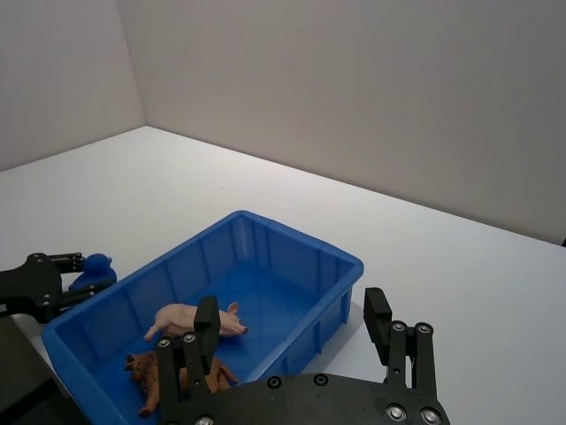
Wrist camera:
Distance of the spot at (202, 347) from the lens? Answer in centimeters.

14.7 cm

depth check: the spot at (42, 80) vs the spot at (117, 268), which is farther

the spot at (42, 80)

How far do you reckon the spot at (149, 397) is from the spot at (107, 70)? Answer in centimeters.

78.5 cm

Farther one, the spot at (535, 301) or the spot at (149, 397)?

the spot at (535, 301)

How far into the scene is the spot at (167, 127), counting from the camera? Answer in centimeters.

91.1 cm

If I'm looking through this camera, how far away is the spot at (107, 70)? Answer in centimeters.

82.3 cm

